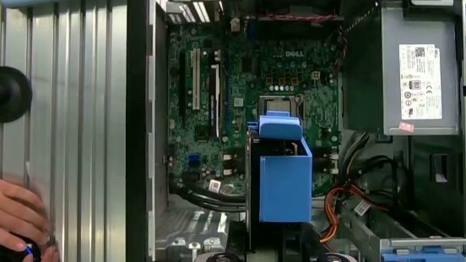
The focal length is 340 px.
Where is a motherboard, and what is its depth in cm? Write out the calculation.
Position in the image: (234, 73)
Endpoints: (169, 106), (338, 109)
Size in pixels = sqrt((338 - 169)**2 + (109 - 106)**2) = 169 px
Physical size ~ 24.2 cm
Depth = focal length * physical size / size in pixels = 340 * 24.2 / 169 = 48.7 cm
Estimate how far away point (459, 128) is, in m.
0.339
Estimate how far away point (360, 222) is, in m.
0.387
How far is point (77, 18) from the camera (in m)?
0.495
